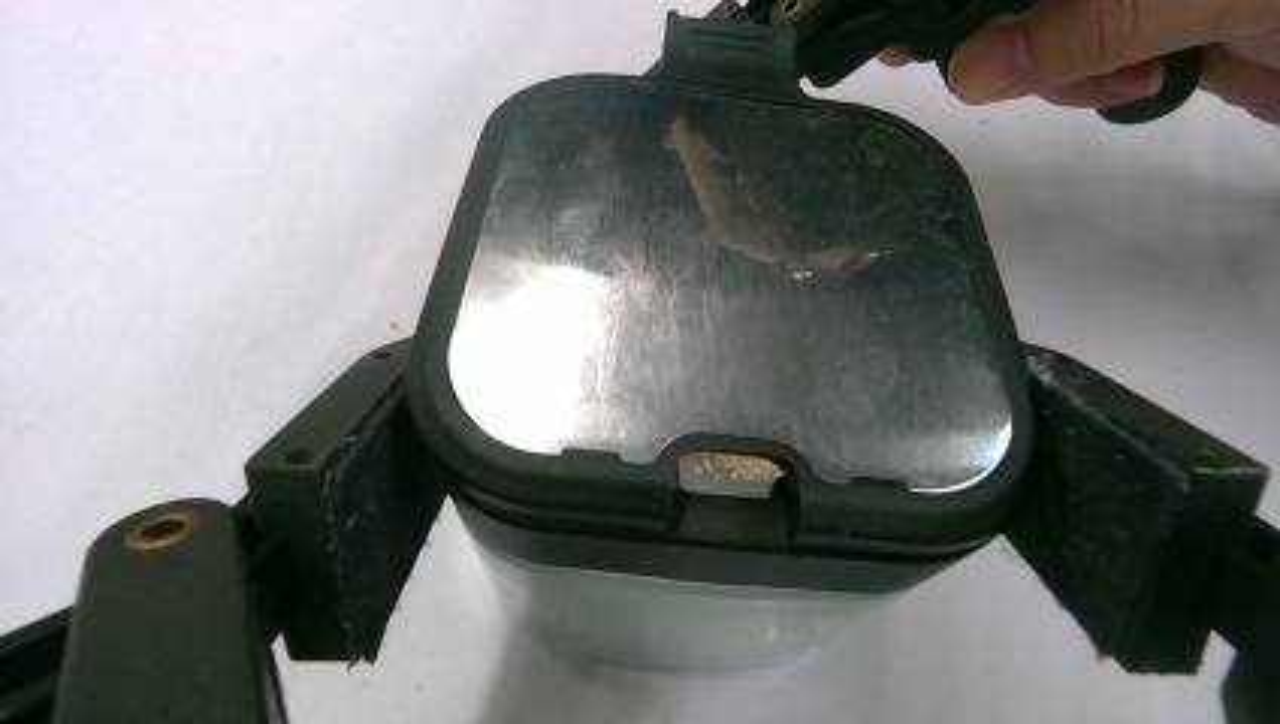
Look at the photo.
**Question:** Before I do anything, I need to know how wide the lid is. No need to be exact.
**Answer:** 71 mm

**Question:** Find the distance between the lid and the camera. No need to be exact.
**Answer:** 77 mm

